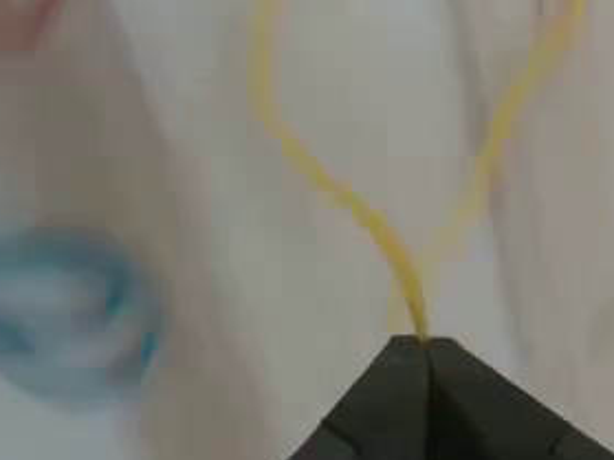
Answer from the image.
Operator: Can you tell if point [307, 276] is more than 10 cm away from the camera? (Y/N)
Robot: Y
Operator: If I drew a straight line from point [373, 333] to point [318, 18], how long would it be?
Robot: 8.4 cm
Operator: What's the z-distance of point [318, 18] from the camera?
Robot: 17.2 cm
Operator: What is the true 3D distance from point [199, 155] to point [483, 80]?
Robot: 7.4 cm
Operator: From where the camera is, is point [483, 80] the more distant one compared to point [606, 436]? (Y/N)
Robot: N
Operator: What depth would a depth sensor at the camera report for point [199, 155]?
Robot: 17.9 cm
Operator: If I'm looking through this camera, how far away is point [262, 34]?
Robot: 17.2 cm
